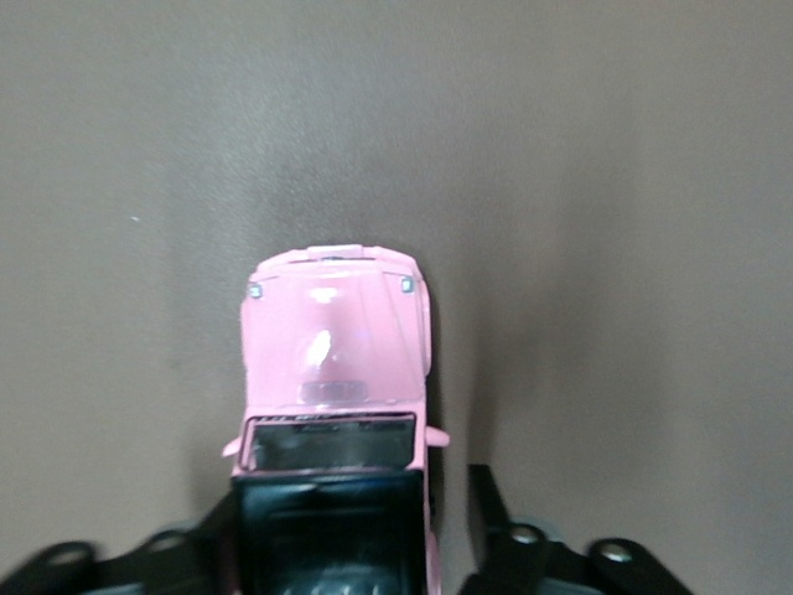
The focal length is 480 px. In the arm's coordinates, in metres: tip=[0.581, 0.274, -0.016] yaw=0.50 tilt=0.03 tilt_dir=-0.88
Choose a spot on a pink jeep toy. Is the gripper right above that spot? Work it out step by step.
Pink jeep toy: pixel (328, 480)
Spot straight below the gripper: (370, 484)
Offset right in the picture ~ -0.006 m
Offset up in the picture ~ 0.027 m
Picture right, in the arm's axes = (cos(yaw), sin(yaw)) = (cos(0.50), sin(0.50)) = (0.878, 0.479)
Picture up, in the arm's axes = (-sin(yaw), cos(yaw)) = (-0.479, 0.878)
Move = offset right * picture right + offset up * picture up = -0.006 * (0.878, 0.479) + 0.027 * (-0.479, 0.878) = (-0.018, 0.021) m
Target = tip + move = (0.581, 0.274) + (-0.018, 0.021) = (0.563, 0.295) m
Distance to move = sqrt((-0.018)**2 + 0.021**2) = 0.028 m
Lined up (within 0.02 m)? 0.028 >= 0.02, so no
